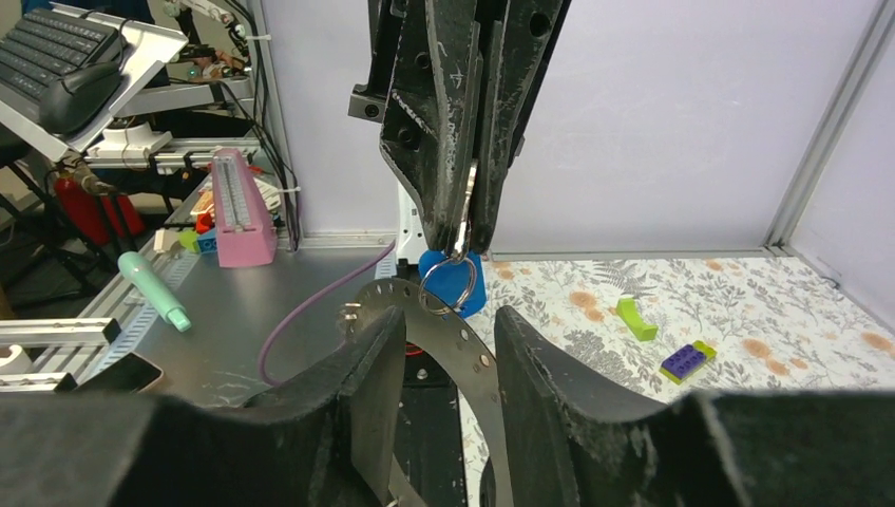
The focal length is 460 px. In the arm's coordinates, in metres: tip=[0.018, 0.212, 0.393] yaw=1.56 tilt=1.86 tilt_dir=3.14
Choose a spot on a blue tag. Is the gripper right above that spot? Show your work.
Blue tag: pixel (445, 284)
Where the gripper would land: (449, 314)
Gap right in the image ≈ -0.001 m
Gap up in the image ≈ 0.012 m
Image right, in the arm's axes = (cos(yaw), sin(yaw)) = (cos(1.56), sin(1.56)) = (0.011, 1.000)
Image up, in the arm's axes = (-sin(yaw), cos(yaw)) = (-1.000, 0.011)
Move = gap right × image right + gap up × image up = -0.001 × (0.011, 1.000) + 0.012 × (-1.000, 0.011) = (-0.012, -0.001) m
Target = tip + move = (0.018, 0.212) + (-0.012, -0.001) = (0.006, 0.211) m
Length of the move = √((-0.012)² + (-0.001)²) = 0.012 m
Lined up (within 0.02 m)? 0.012 < 0.02, so yes
